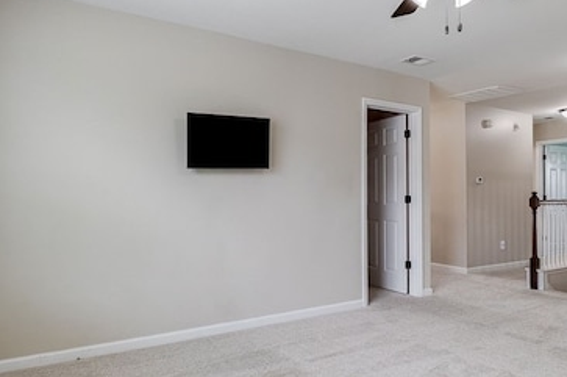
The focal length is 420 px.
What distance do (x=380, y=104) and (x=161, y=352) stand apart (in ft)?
10.8

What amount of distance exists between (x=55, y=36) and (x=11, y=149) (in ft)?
2.74

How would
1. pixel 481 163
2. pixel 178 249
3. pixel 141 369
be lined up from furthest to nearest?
pixel 481 163 > pixel 178 249 > pixel 141 369

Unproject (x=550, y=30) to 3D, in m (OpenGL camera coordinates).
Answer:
(2.21, 1.30, -3.56)

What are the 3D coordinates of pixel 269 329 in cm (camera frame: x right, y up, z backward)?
(-13, -123, -360)

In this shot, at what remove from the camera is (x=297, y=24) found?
339cm

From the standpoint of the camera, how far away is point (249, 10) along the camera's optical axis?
3.13 m

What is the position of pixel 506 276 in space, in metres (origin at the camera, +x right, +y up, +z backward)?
(3.22, -1.27, -6.08)

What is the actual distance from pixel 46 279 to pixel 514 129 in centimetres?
705

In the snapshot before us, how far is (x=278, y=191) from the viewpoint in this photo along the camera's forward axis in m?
3.84

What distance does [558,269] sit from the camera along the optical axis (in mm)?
5391

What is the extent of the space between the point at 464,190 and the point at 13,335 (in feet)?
18.8

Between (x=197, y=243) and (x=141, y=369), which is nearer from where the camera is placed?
(x=141, y=369)

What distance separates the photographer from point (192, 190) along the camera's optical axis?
3387 mm

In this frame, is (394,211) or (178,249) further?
(394,211)

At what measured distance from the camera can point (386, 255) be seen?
17.2ft

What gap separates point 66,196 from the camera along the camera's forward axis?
2874mm

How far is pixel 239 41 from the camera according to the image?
366cm

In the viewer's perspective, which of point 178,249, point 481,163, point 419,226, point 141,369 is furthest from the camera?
point 481,163

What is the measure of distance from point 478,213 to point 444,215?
1.60 feet

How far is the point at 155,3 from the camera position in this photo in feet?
9.91

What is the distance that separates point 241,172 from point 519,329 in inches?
109

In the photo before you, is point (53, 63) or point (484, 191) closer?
point (53, 63)
